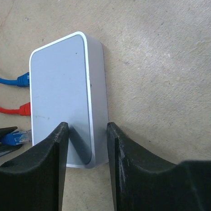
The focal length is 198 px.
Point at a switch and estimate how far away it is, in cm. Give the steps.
Pixel: (59, 88)
Edges: (66, 36), (71, 166)
Apparent size = √((71 - 66)² + (166 - 36)²) = 130 px
True size ≈ 10.2 cm
Depth = focal length × true size / apparent size = 198 × 10.2 / 130 = 15.5 cm
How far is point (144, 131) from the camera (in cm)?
14.0
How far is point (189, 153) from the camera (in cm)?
12.2
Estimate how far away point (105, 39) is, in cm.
16.2
